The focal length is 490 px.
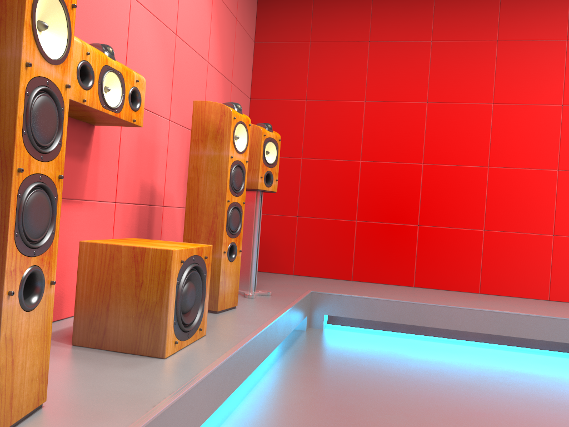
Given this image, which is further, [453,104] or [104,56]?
[453,104]

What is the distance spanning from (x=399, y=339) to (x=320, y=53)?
95.9 inches

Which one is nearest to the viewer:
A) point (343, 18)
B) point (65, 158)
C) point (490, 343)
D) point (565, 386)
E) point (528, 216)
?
point (65, 158)

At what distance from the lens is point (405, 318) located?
10.6 feet

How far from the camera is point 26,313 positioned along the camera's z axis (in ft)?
3.50

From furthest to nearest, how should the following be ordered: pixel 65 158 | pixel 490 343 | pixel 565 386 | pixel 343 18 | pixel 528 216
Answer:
1. pixel 343 18
2. pixel 528 216
3. pixel 490 343
4. pixel 565 386
5. pixel 65 158

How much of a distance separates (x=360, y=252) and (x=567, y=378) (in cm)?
180

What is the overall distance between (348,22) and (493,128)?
4.83 ft

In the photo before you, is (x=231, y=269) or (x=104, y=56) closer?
(x=104, y=56)

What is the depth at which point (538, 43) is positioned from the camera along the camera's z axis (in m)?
3.82

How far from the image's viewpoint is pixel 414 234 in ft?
13.1

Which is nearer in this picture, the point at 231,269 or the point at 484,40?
the point at 231,269

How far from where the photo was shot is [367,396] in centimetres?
212

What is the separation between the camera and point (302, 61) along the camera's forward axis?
13.9 ft

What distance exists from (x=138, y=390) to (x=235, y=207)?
1.27 m

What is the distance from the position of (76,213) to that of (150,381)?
3.20ft

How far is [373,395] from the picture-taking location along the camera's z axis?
2139mm

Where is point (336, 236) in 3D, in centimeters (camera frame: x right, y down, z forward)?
(44, 19, 413)

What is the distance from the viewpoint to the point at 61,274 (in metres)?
2.02

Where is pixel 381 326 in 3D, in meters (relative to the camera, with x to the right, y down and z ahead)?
(0.68, 0.79, 3.45)

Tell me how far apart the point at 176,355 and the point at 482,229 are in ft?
9.70

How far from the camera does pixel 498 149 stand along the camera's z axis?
3867 mm

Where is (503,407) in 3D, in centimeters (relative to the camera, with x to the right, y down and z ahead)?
(93, 83, 211)
